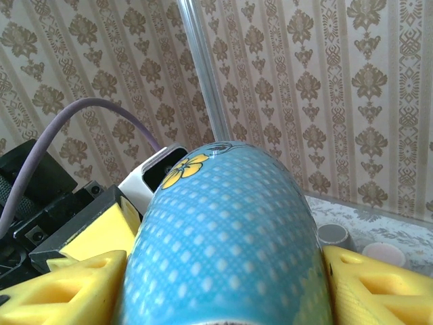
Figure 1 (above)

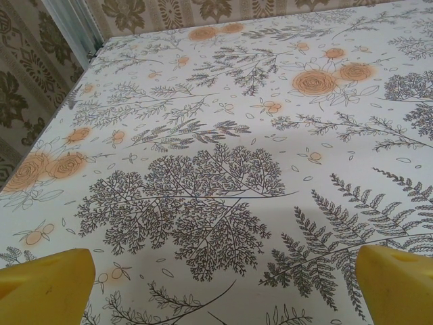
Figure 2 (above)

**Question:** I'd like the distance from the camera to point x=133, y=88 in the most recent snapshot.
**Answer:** roughly 29.5 centimetres

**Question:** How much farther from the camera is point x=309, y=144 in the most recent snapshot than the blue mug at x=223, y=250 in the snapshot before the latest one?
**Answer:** 14.2 centimetres

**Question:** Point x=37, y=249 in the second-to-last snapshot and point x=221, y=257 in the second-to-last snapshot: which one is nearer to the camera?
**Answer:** point x=221, y=257 in the second-to-last snapshot

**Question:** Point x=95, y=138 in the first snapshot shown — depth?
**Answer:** roughly 70.8 centimetres

